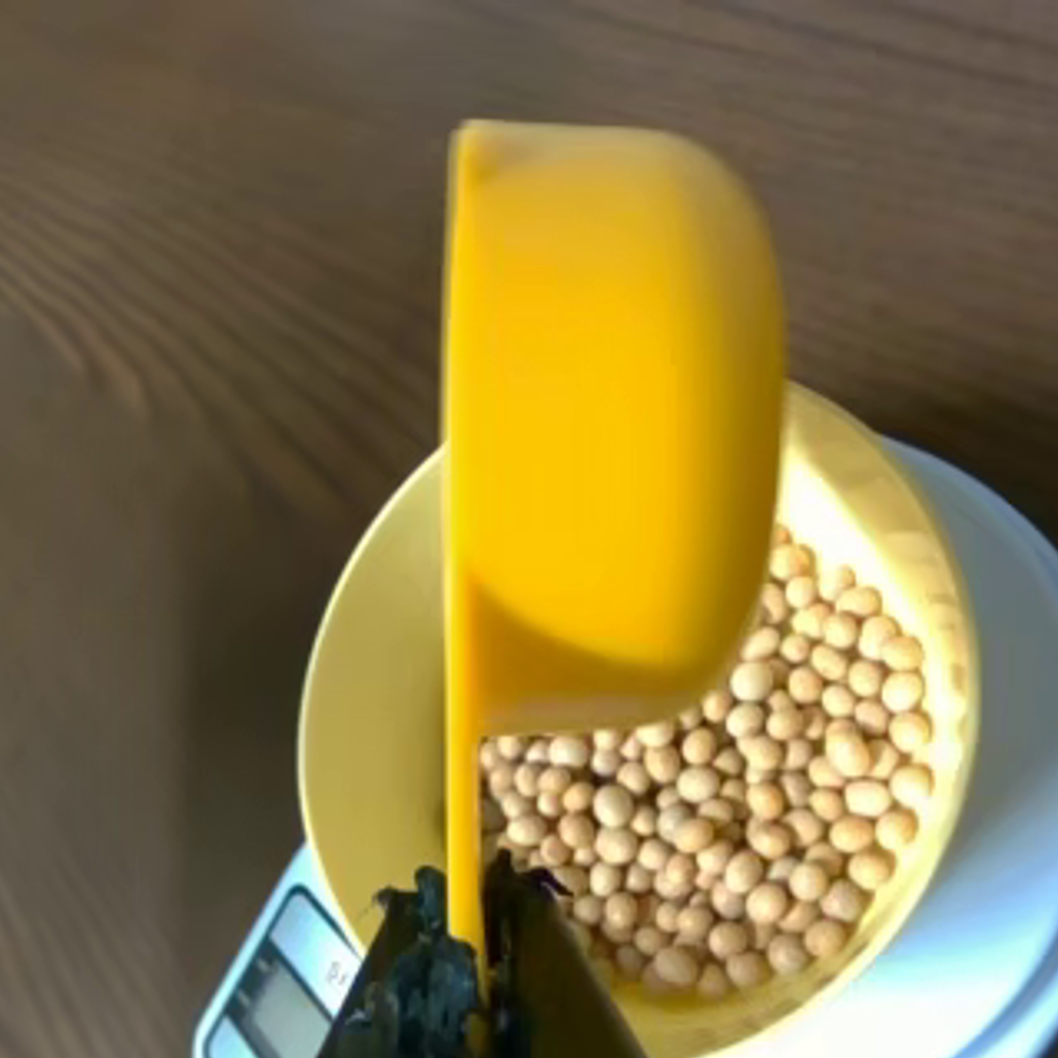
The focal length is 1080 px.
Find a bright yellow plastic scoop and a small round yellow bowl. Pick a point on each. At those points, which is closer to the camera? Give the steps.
Bright yellow plastic scoop: pixel (608, 270), depth: about 9.5 cm
Small round yellow bowl: pixel (854, 509), depth: about 16.7 cm
Comparison: 9.5 < 16.7
Answer: bright yellow plastic scoop
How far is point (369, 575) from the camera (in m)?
0.21
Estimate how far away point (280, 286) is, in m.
0.40
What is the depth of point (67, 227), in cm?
51.5
